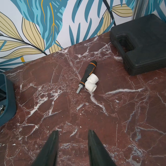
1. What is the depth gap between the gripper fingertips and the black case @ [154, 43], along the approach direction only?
28.8 cm or so.
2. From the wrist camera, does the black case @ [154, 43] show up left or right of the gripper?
From what I can see, right.
